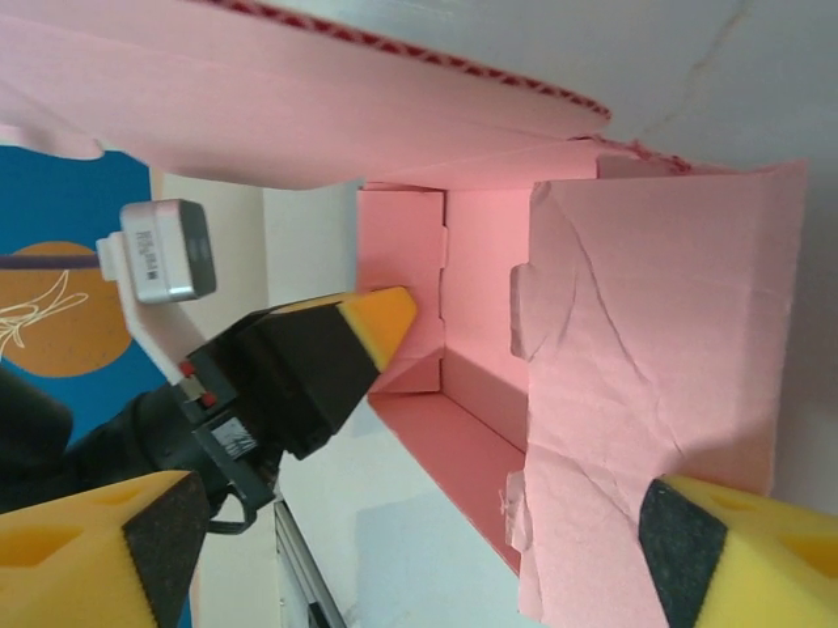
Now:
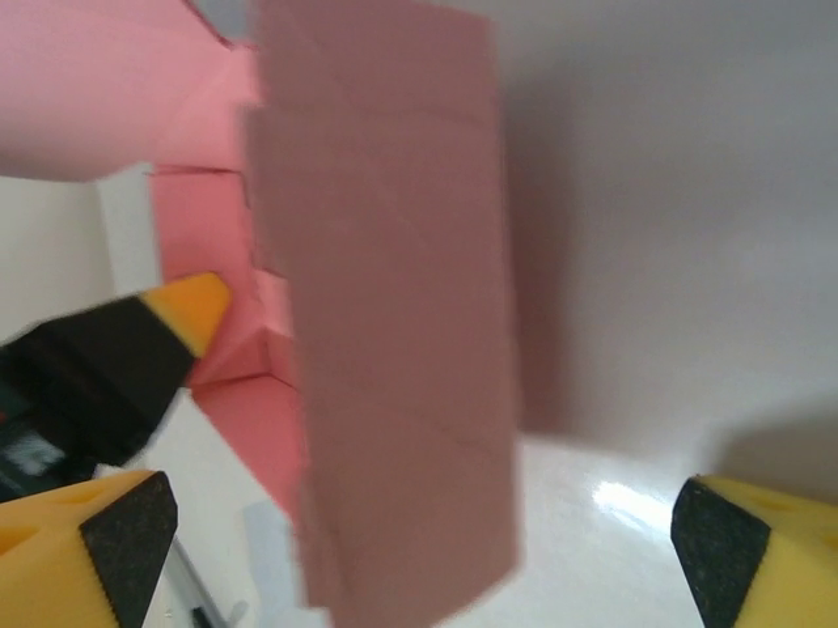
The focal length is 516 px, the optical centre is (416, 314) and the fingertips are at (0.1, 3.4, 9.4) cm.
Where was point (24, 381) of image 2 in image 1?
[236, 372]
